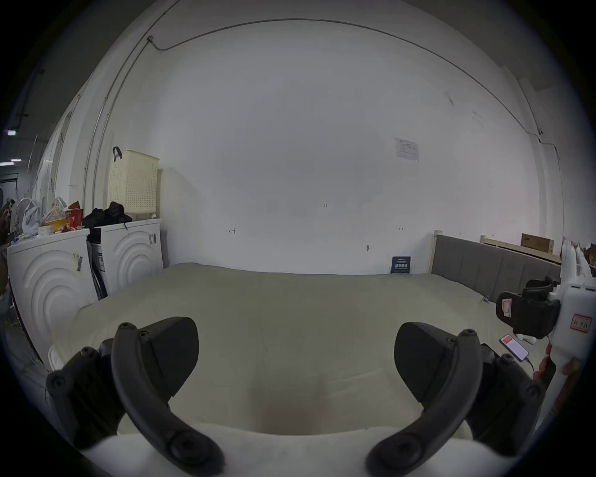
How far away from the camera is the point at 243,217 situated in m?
1.173

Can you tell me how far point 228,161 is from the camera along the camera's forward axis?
1.120 meters

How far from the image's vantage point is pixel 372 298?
785mm

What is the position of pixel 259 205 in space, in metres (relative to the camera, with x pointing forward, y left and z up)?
(1.161, 0.263, 0.231)

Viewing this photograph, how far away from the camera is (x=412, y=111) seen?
102.5 cm

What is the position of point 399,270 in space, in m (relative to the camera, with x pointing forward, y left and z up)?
(1.199, -0.782, -0.243)

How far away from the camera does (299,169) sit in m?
1.124

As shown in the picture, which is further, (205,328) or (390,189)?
(390,189)

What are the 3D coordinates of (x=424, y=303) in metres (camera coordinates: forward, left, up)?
(0.677, -0.615, -0.311)

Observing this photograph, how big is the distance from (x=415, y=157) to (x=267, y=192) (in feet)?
3.855

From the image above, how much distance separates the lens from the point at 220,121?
3.509 feet

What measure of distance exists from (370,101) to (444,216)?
3.663ft

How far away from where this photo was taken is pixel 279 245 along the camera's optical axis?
3.916ft

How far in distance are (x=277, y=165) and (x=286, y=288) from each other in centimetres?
79.5

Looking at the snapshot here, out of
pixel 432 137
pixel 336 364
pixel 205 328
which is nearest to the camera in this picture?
pixel 336 364

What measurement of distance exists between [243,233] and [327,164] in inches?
29.41

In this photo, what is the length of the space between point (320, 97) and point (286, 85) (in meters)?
0.287

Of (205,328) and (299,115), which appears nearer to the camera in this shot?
(205,328)

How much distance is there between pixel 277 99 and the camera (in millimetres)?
1045

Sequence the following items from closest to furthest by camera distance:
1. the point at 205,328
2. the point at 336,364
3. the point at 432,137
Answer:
1. the point at 336,364
2. the point at 205,328
3. the point at 432,137

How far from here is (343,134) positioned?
3.553 ft

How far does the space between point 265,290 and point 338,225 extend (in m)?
0.647

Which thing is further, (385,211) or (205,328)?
(385,211)
